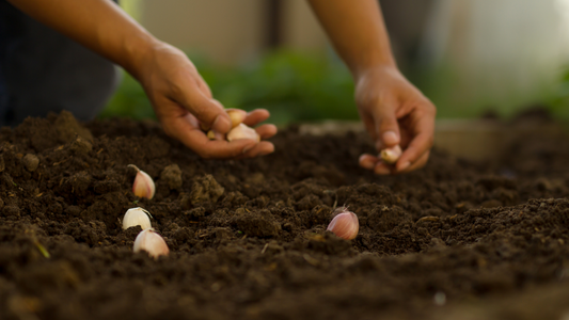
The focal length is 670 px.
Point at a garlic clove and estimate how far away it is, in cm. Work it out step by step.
Position in the image: (151, 243)
Opposite edges: (137, 237), (169, 252)
Size in pixels = √((169 - 137)² + (252 - 237)²) = 35 px
True size ≈ 2.6 cm
Depth = focal length × true size / size in pixels = 670 × 2.6 / 35 = 49.8 cm
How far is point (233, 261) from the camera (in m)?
0.465
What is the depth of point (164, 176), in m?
0.616
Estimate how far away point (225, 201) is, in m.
0.590
